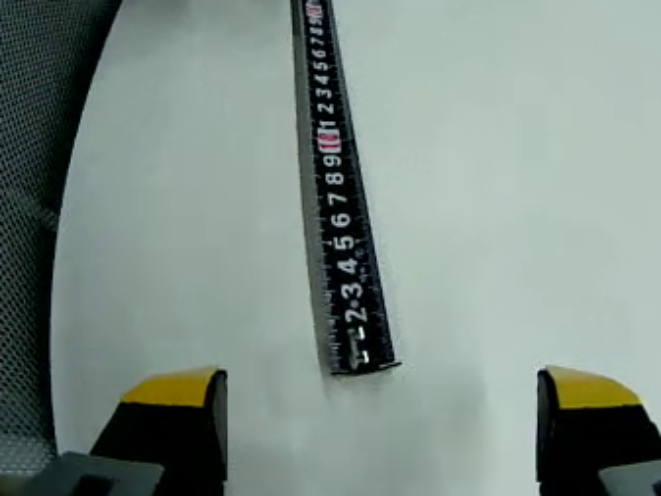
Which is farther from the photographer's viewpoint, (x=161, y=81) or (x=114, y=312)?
(x=161, y=81)

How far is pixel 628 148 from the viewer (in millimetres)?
191

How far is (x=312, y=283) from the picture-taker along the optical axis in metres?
0.17

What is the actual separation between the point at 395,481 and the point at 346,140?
0.15m

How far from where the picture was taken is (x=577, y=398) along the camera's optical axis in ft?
0.24

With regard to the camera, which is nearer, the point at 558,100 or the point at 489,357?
the point at 489,357

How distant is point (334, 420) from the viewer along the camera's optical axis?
155 mm

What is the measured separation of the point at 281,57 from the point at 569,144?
0.17m

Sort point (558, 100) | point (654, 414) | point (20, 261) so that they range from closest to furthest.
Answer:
point (654, 414) < point (20, 261) < point (558, 100)

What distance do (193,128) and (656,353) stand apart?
0.856 ft

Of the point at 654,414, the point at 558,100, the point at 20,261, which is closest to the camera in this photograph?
the point at 654,414

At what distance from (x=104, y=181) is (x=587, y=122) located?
26.8 centimetres

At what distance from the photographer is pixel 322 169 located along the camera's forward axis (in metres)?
0.18

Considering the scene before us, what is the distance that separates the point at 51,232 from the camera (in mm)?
204

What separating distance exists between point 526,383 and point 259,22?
0.806 ft

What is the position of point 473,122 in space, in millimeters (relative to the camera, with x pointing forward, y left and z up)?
(199, -74, 64)

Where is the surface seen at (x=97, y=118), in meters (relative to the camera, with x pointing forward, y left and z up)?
(0.207, 0.138, 0.069)

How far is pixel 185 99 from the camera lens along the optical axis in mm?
209

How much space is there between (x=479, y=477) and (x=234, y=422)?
0.10 m

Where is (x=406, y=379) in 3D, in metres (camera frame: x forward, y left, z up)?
(0.159, -0.029, -0.053)

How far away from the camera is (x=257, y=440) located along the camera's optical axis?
0.15m

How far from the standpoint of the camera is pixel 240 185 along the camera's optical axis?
0.19 meters

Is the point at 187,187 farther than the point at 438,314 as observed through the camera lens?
Yes
